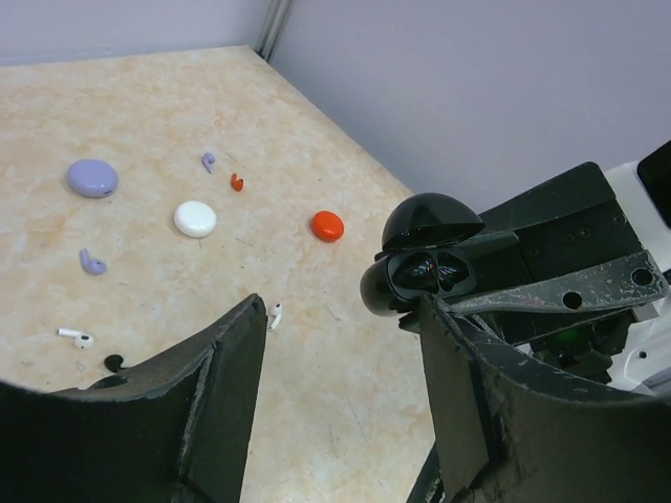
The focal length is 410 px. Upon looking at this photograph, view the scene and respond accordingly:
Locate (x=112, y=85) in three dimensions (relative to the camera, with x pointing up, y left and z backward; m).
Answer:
(0.240, 0.328, -0.582)

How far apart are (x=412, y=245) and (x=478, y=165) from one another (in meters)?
0.654

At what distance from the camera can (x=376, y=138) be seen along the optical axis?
2.733ft

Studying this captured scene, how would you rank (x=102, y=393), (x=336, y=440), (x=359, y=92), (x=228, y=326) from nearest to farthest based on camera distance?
(x=102, y=393)
(x=228, y=326)
(x=336, y=440)
(x=359, y=92)

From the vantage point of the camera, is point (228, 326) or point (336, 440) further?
point (336, 440)

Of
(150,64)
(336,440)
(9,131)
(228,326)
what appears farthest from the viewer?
(150,64)

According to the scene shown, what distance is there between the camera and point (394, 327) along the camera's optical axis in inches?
21.69

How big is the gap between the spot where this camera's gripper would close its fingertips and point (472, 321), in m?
0.061

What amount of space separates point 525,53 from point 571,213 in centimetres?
55.6

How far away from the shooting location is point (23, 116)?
0.480 m

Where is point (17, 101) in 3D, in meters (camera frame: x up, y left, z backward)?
(0.183, 0.391, -0.490)

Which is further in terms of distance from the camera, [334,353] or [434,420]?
[334,353]

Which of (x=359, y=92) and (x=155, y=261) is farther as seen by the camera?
(x=359, y=92)

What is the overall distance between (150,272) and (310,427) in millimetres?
233

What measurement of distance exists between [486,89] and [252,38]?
48.8 centimetres

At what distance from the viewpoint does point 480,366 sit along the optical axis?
0.275 feet

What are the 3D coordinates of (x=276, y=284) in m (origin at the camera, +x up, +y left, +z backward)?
(-0.040, 0.079, -0.503)

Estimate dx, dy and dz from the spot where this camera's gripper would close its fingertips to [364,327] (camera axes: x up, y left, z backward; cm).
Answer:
(-7.8, -2.9, -37.8)

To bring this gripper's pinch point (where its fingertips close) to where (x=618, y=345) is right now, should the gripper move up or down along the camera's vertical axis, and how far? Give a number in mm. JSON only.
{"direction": "down", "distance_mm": 51}

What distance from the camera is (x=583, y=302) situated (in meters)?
0.178

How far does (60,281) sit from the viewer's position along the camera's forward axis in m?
0.386

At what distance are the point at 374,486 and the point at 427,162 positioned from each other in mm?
581

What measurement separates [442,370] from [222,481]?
62 millimetres

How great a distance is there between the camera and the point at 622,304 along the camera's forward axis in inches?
6.98

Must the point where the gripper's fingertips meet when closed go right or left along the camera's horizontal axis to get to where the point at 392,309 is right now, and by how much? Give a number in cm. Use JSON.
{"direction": "right", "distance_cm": 1.9}

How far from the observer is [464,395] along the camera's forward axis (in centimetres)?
9.2

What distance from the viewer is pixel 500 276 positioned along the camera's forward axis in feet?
0.694
